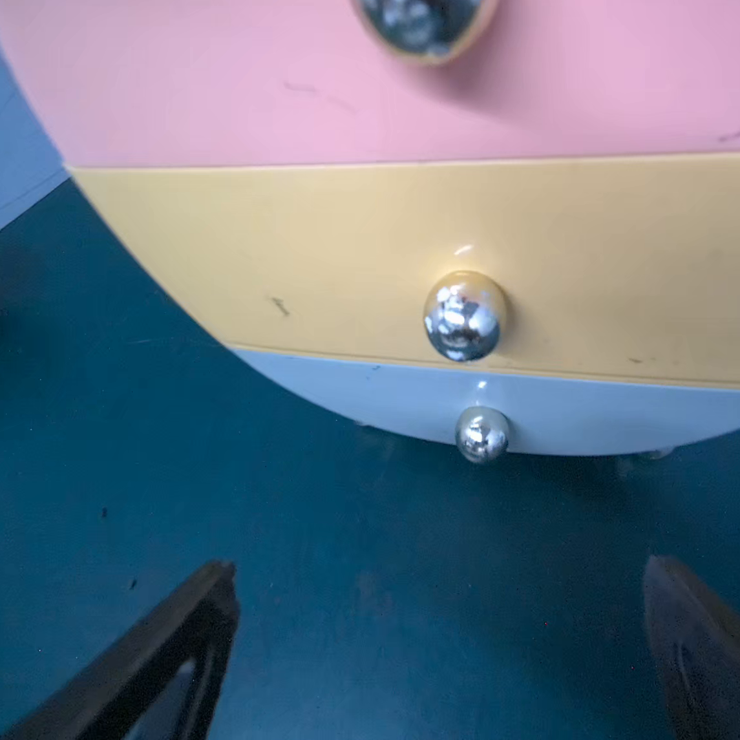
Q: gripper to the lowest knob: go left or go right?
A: right
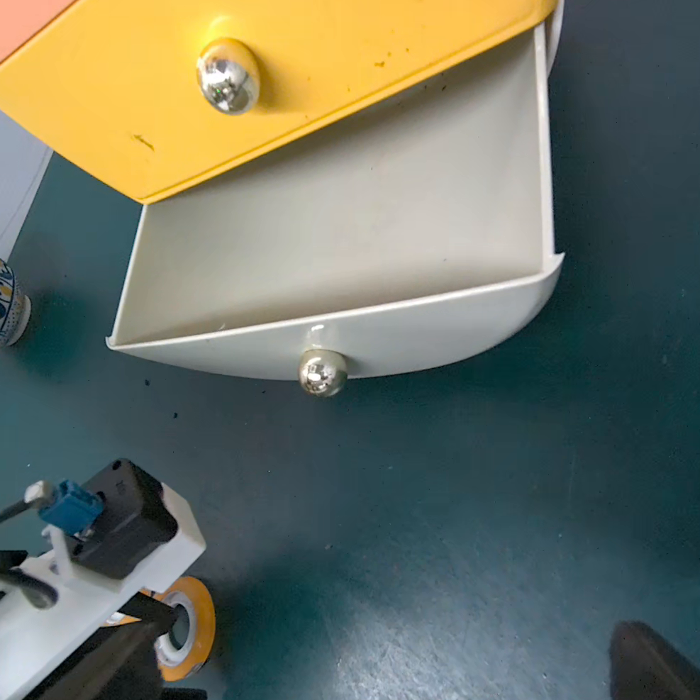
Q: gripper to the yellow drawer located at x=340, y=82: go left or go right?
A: left
